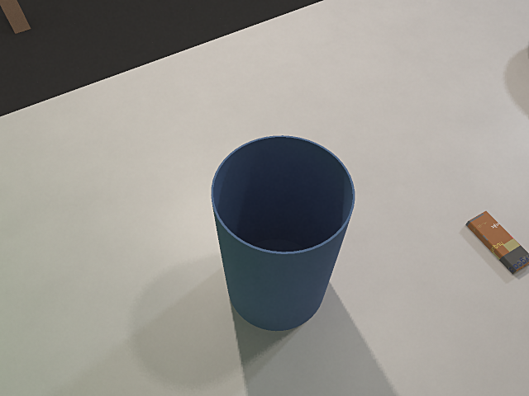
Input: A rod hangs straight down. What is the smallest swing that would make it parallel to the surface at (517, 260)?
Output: 90 degrees
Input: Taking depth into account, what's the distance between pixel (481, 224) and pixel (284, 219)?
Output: 9.1 in
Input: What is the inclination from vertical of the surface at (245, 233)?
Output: 1 degree
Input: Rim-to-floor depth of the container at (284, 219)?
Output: 6.8 in
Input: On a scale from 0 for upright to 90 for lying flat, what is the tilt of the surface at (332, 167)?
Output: 0 degrees
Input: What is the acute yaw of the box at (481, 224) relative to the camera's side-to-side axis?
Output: 60 degrees
